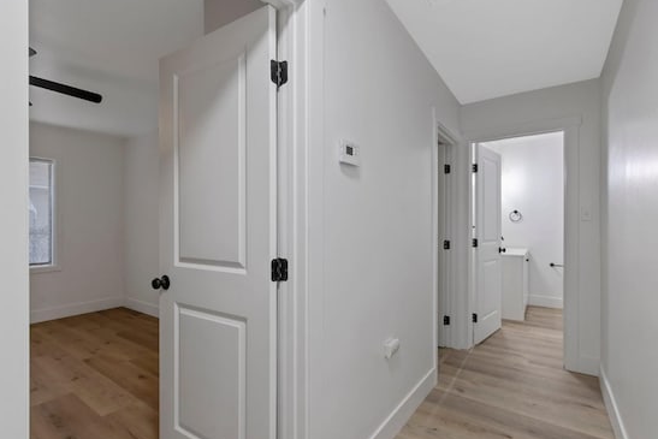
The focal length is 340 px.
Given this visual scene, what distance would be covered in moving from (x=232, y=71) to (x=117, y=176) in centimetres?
428

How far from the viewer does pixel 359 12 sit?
1625 mm

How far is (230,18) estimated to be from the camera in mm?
1782

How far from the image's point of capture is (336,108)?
1.45 m

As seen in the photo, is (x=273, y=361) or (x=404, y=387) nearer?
(x=273, y=361)

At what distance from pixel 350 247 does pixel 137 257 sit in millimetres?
4167

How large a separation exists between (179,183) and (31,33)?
5.86 feet

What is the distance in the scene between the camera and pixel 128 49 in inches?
101

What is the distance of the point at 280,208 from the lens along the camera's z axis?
1261 millimetres

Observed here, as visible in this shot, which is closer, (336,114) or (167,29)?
(336,114)

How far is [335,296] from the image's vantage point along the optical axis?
1.42 m

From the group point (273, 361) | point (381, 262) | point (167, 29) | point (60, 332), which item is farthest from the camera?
point (60, 332)

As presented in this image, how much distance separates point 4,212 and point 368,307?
141cm

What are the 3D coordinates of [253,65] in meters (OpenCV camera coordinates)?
(-0.29, -0.58, 1.31)

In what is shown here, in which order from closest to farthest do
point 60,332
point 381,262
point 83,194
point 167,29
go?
point 381,262
point 167,29
point 60,332
point 83,194

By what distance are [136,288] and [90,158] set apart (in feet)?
6.01

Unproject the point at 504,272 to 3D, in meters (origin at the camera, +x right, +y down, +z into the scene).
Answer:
(2.22, 0.67, 4.27)

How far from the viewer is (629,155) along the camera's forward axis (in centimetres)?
166

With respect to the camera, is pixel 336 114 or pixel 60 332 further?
pixel 60 332

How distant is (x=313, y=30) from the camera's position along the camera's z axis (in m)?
1.29

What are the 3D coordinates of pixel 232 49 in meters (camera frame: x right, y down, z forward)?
(-0.39, -0.68, 1.39)

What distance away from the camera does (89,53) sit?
102 inches

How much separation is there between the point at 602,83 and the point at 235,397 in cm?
326
